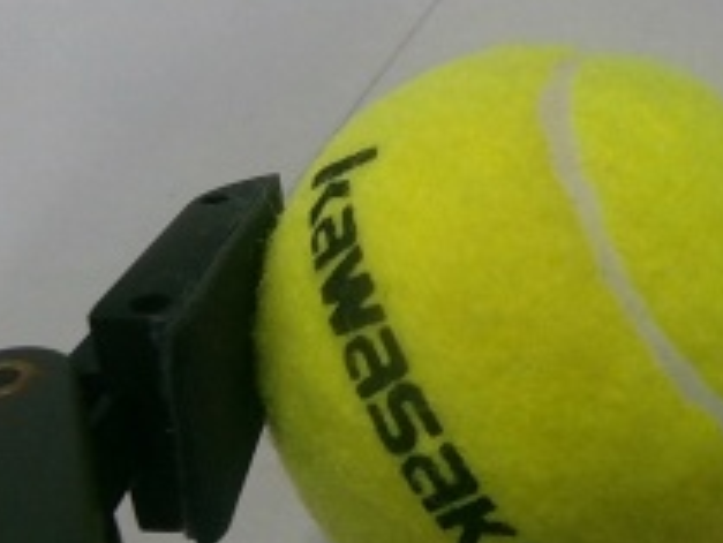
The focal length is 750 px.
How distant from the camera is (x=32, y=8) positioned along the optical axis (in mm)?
195

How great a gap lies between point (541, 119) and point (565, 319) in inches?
0.85

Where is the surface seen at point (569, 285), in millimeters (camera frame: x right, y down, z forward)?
(20, 1, 71)

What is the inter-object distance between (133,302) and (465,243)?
36mm

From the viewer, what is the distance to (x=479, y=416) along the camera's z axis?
72 millimetres

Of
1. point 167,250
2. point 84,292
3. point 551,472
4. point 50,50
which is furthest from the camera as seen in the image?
point 50,50

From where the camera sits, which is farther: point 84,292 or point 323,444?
point 84,292

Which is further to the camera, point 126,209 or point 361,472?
point 126,209

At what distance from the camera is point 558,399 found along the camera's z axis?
7.0 cm

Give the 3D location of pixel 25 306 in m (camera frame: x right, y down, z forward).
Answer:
(-0.067, 0.007, 0.166)

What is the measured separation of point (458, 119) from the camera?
8.1 centimetres

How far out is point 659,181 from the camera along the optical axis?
7.2 cm

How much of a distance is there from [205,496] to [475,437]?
32 millimetres

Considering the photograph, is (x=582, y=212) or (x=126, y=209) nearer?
(x=582, y=212)

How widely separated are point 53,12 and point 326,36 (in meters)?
0.07

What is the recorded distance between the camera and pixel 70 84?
0.609 feet

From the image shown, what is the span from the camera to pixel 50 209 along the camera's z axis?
0.571 ft

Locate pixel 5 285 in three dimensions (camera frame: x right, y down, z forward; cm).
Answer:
(-7.2, 0.3, 16.9)

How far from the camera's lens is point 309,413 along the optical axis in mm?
85

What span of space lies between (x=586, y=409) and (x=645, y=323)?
10 millimetres

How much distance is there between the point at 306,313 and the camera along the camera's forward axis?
0.279 ft

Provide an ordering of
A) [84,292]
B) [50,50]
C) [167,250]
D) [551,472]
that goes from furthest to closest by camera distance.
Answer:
[50,50] → [84,292] → [167,250] → [551,472]
